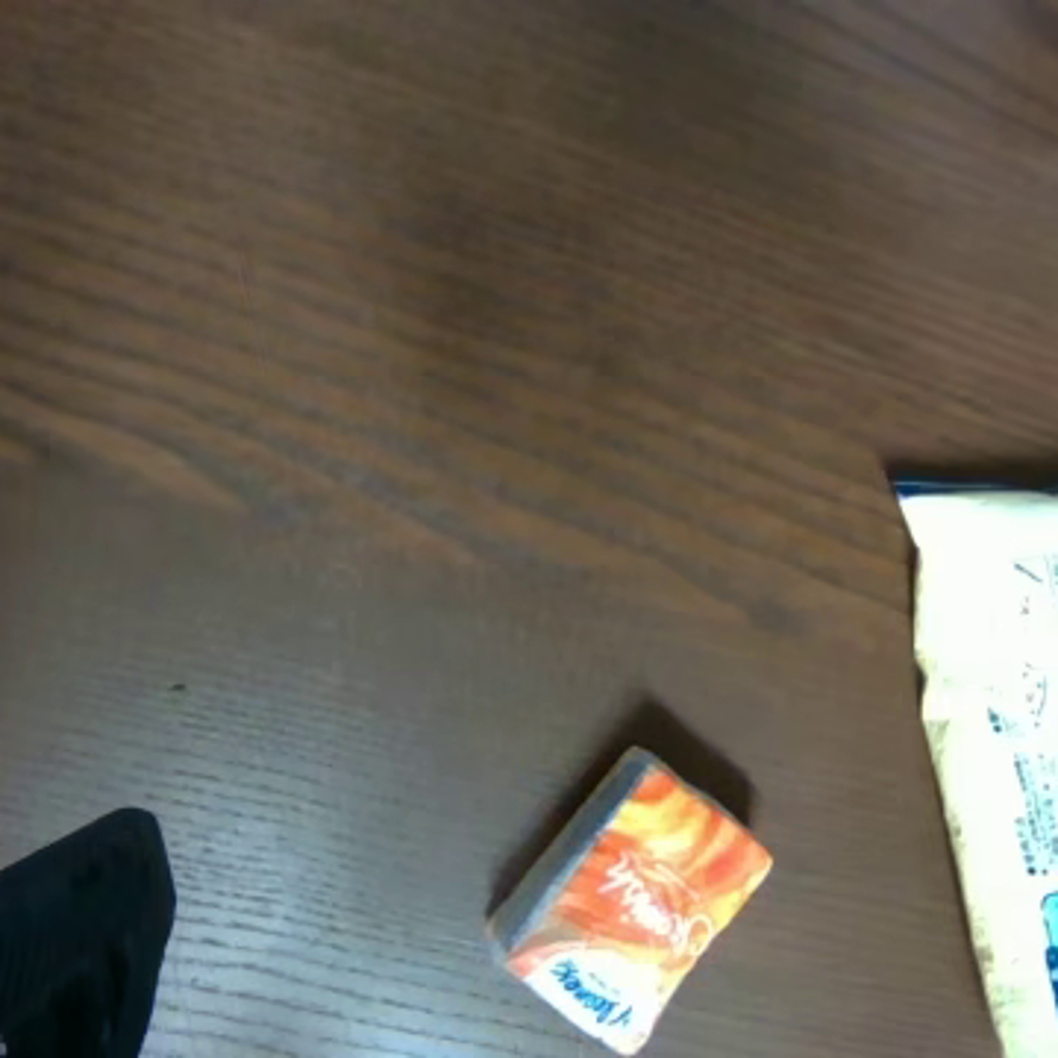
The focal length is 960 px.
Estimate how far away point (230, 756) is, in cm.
28.3
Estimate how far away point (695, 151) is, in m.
0.311
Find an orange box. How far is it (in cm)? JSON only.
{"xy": [645, 880], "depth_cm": 27.5}
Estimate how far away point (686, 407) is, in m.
0.310
